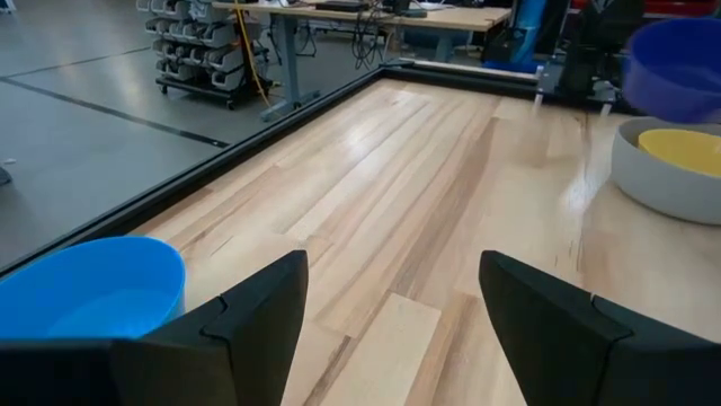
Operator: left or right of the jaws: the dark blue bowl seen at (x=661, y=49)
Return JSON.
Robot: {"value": "right"}
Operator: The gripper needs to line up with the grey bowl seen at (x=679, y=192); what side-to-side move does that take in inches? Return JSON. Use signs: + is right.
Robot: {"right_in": 11.6}
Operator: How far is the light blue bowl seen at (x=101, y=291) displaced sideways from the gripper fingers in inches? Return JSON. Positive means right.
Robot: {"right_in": -8.2}
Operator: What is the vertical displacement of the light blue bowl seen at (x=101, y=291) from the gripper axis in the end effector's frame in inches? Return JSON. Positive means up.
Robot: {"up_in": -3.9}
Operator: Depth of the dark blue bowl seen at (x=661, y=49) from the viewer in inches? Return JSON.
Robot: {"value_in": 14.7}
